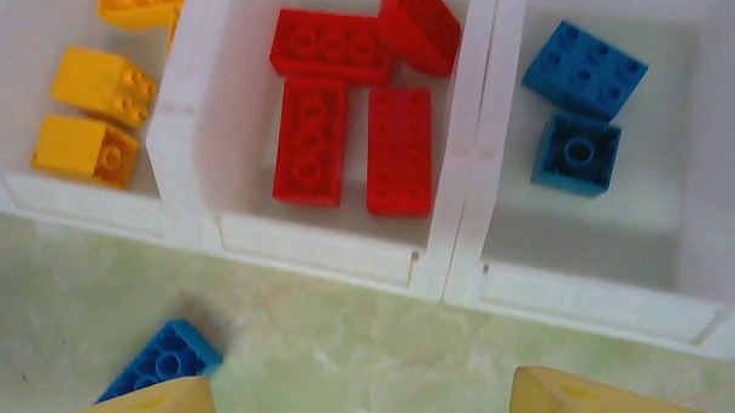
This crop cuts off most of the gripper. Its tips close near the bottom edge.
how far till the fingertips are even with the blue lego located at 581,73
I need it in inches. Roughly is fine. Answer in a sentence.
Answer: The approach-axis offset between the TCP and the blue lego located at 581,73 is 7 inches.
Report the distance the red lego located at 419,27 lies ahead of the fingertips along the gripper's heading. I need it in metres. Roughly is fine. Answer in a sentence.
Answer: Ignoring sideways offset, the red lego located at 419,27 is ahead of the fingertips along the tool axis by 0.17 metres.
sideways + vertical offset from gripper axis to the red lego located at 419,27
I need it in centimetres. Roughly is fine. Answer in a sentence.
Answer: The in-plane displacement from the gripper axis to the red lego located at 419,27 amounts to 3 centimetres right and 6 centimetres up.
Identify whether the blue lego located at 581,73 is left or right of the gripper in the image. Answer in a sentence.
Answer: With respect to the fingers, the blue lego located at 581,73 is located on the right.
